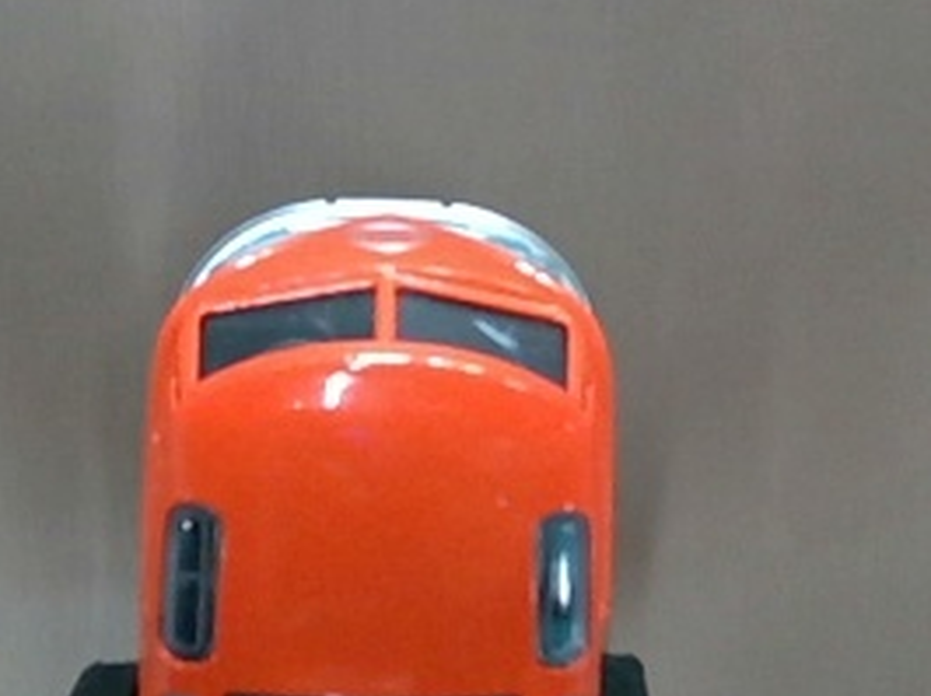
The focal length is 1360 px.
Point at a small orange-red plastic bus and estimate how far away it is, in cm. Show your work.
Pixel: (379, 484)
Edges: (145, 620), (607, 620)
Span in pixels = 607 - 145 = 462 px
Actual span ~ 4.3 cm
Distance from the camera = focal length * actual span / span in pixels = 1360 * 4.3 / 462 = 12.7 cm
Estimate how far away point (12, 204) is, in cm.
16.4
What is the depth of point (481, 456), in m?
0.122
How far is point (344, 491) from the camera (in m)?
0.121
